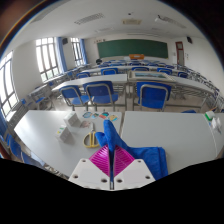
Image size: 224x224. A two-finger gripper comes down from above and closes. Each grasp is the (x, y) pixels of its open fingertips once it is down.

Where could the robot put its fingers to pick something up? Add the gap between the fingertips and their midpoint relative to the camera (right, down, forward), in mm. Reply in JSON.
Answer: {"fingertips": [[63, 121], [73, 123]], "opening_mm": 88, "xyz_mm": [-250, 64, 453]}

